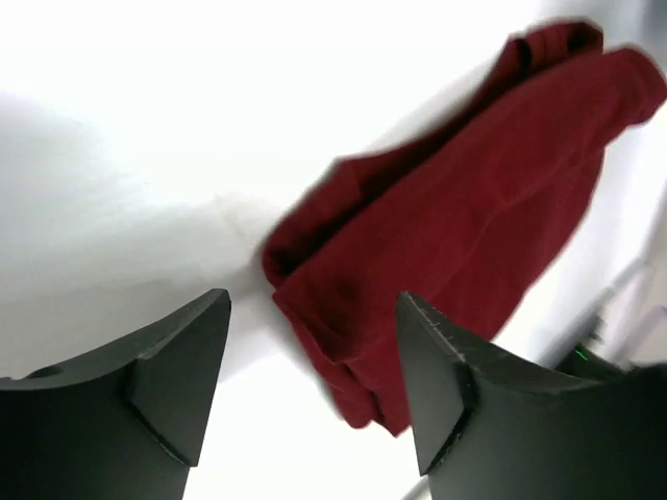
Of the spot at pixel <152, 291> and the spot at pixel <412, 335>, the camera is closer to the spot at pixel <412, 335>.
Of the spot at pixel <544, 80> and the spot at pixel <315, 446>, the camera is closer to the spot at pixel <544, 80>.
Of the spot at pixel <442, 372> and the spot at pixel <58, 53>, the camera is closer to the spot at pixel <442, 372>.
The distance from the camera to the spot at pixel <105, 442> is seven centimetres.
